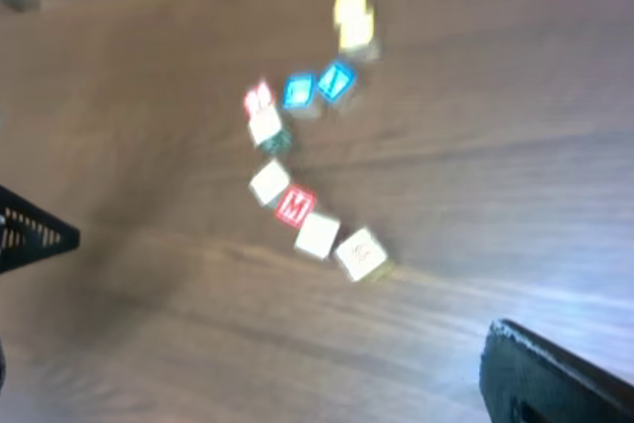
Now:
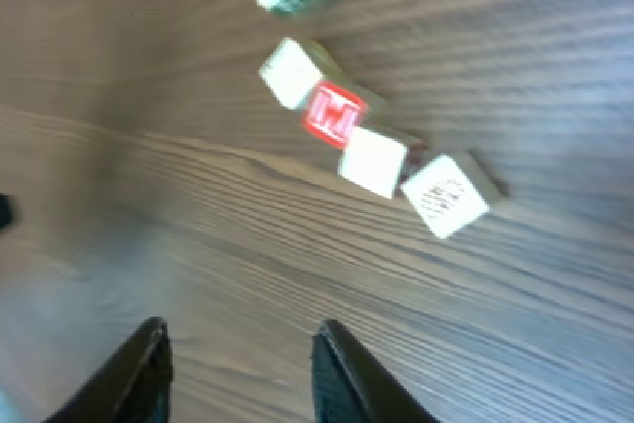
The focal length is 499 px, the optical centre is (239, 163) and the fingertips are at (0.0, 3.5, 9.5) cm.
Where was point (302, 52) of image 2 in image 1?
[279, 169]
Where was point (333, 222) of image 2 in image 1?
[281, 290]
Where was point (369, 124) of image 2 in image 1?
[318, 211]
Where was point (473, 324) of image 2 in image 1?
[374, 354]
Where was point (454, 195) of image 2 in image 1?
[367, 251]
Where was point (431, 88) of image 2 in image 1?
[355, 201]
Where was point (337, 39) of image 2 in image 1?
[298, 171]
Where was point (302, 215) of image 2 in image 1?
[259, 286]
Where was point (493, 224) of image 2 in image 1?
[390, 282]
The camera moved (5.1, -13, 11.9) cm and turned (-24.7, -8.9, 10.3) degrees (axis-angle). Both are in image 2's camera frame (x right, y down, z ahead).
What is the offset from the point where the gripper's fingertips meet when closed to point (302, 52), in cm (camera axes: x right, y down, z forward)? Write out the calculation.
Same point in image 1: (279, 169)
Lens distortion: small
Corrected for the turn = (279, 169) rotated by (24.7, 8.9, -10.3) degrees = (347, -78)
Parallax in y = -78 − 52 = -130 px
Pixels from centre = -78 − 163 = -241 px
Depth = (focal length × move down − pixels from centre × move ahead) ÷ parallax = (499 × (-13) − (-241) × 11.9) ÷ (-130) = (-6487 − (-2867.9)) ÷ (-130) = -3619.1 ÷ (-130) = 27.8 cm
Right of the camera = (x − centre x) × depth ÷ focal length = (302 − 239) × 27.8 ÷ 499 = 3.5 cm
Down from the camera = (y − centre y) × depth ÷ focal length = (52 − 163) × 27.8 ÷ 499 = -6.2 cm
Offset = (right, down, depth) − fingertips = (3.5, -6.2, 27.8) − (0.0, 3.5, 9.5) = (3.5, -9.7, 18.3) cm
Between the fingers? no
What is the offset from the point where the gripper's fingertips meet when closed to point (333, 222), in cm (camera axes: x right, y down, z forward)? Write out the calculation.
Same point in image 1: (281, 290)
Lens distortion: small
Corrected for the turn = (281, 290) rotated by (24.7, 8.9, -10.3) degrees = (363, 55)
Parallax in y = 55 − 222 = -167 px
Pixels from centre = 55 − 163 = -108 px
Depth = (focal length × move down − pixels from centre × move ahead) ÷ parallax = (499 × (-13) − (-108) × 11.9) ÷ (-167) = (-6487 − (-1285.2)) ÷ (-167) = -5201.8 ÷ (-167) = 31.1 cm
Right of the camera = (x − centre x) × depth ÷ focal length = (333 − 239) × 31.1 ÷ 499 = 5.9 cm
Down from the camera = (y − centre y) × depth ÷ focal length = (222 − 163) × 31.1 ÷ 499 = 3.7 cm
Offset = (right, down, depth) − fingertips = (5.9, 3.7, 31.1) − (0.0, 3.5, 9.5) = (5.9, 0.2, 21.6) cm
Between the fingers? no
